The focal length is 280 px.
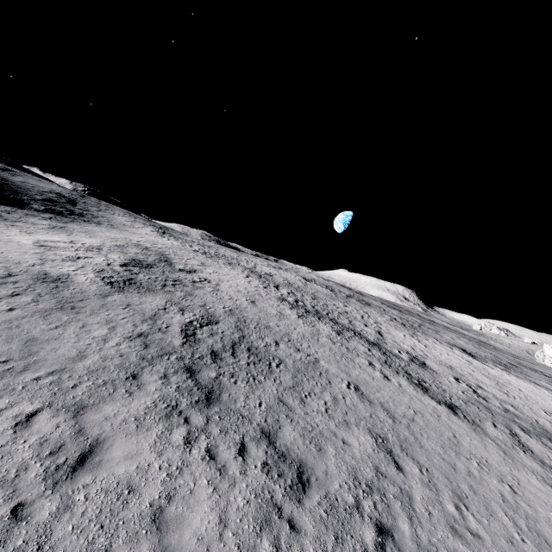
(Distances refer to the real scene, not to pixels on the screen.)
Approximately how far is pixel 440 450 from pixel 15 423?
1479 cm

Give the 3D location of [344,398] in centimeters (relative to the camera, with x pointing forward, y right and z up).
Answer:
(1335, 332, -595)

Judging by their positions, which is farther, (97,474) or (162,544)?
(97,474)

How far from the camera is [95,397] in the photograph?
8.57m

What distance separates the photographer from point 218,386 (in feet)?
36.4

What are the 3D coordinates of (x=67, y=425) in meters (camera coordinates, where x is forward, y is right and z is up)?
(7.37, -5.56, -3.99)

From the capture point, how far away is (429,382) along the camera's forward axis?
19.0 m

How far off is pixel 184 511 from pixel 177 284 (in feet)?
59.7

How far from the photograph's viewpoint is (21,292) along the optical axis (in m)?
13.0

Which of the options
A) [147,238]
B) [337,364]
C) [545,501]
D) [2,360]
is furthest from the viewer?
[147,238]

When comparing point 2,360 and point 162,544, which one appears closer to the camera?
point 162,544

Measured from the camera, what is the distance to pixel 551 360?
56.0 meters

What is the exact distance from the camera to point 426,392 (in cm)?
1709

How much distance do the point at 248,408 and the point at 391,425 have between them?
670 centimetres

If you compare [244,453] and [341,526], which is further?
[244,453]

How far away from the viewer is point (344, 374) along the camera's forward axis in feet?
52.5

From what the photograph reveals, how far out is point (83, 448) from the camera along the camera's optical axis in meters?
6.94

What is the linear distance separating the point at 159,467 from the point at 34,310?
9.55m

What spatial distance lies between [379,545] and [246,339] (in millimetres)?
10780

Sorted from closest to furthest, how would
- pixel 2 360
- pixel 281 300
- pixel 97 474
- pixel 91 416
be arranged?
pixel 97 474 < pixel 91 416 < pixel 2 360 < pixel 281 300

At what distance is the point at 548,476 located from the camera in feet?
40.0

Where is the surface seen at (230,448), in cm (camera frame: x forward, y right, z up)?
(839, -138, -526)

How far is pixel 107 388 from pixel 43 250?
17.4 meters
